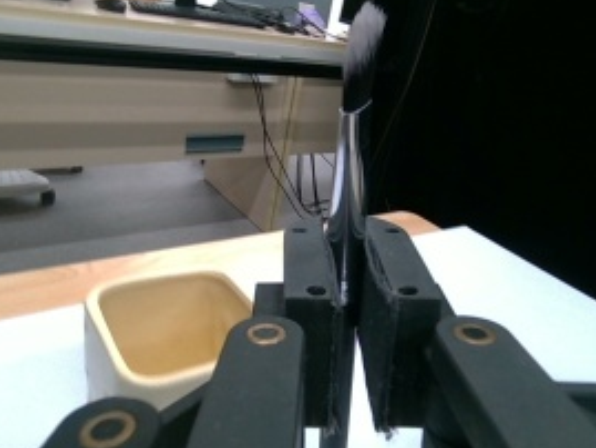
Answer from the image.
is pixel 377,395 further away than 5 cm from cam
yep
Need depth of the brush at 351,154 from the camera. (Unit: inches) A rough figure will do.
about 4 in
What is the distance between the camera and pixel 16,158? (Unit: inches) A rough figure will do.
about 51 in
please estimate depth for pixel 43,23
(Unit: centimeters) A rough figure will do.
about 113 cm
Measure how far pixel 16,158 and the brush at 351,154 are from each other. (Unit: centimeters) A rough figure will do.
about 145 cm
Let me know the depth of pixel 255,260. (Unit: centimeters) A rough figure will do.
about 54 cm
